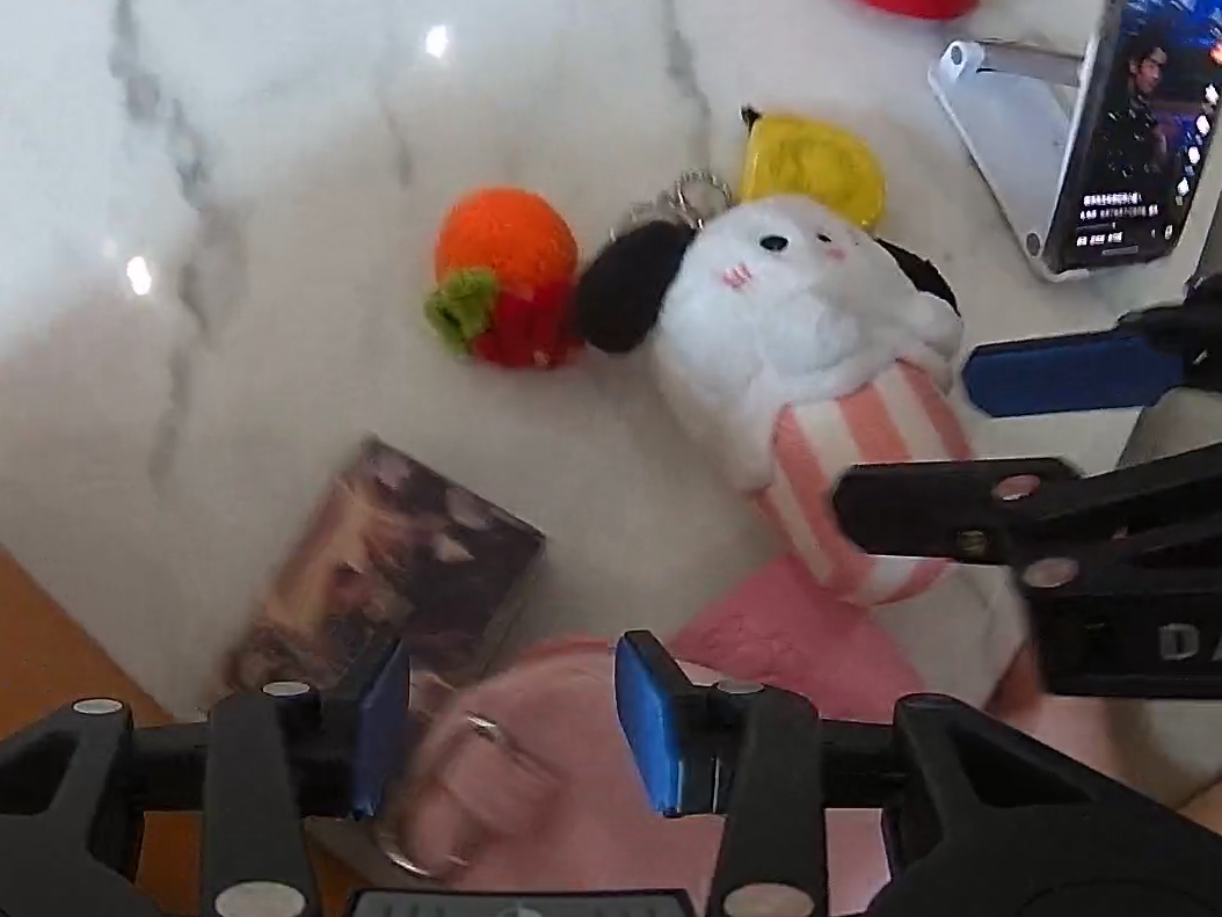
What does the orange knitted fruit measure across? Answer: approximately 3.8 cm
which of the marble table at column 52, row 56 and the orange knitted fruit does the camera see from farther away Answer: the marble table
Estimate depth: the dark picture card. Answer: approximately 20.2 cm
